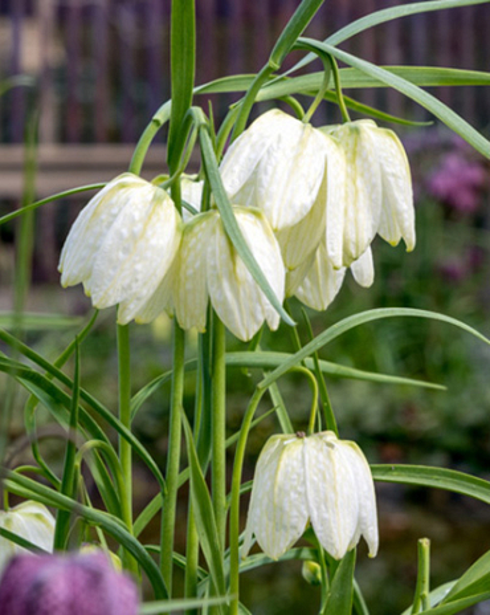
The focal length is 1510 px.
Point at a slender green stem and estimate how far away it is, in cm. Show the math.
Position in the image: (174, 459)
Edge pixels: (168, 594), (179, 326)
Size in pixels = √((179 − 168)² + (594 − 326)²) = 268 px
Physical size ≈ 7.7 cm
Depth = focal length × physical size / size in pixels = 1510 × 7.7 / 268 = 43.4 cm
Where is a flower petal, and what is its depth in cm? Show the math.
Position in the image: (356, 196)
Edge pixels: (347, 265), (360, 121)
Size in pixels = √((360 − 347)² + (265 − 121)²) = 145 px
Physical size ≈ 4.1 cm
Depth = focal length × physical size / size in pixels = 1510 × 4.1 / 145 = 42.7 cm
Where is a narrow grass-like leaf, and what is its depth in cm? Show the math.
Position in the image: (325, 367)
Edge pixels: (227, 354), (444, 389)
Size in pixels = √((444 − 227)² + (389 − 354)²) = 220 px
Physical size ≈ 6.8 cm
Depth = focal length × physical size / size in pixels = 1510 × 6.8 / 220 = 46.7 cm
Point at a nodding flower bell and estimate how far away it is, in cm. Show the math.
Position in the image: (286, 179)
Edge pixels: (261, 115), (313, 249)
Size in pixels = √((313 − 261)² + (249 − 115)²) = 144 px
Physical size ≈ 4.0 cm
Depth = focal length × physical size / size in pixels = 1510 × 4.0 / 144 = 41.9 cm
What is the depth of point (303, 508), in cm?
42.3
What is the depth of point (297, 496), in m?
0.423
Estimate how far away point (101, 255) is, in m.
0.409
